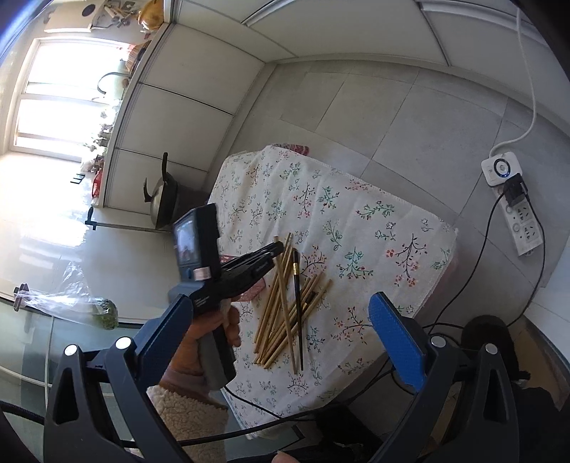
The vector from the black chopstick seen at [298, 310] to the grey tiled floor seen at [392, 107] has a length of 61.5 centimetres.
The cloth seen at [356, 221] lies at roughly 28.6 centimetres from the camera.
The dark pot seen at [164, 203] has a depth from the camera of 101.4 centimetres.
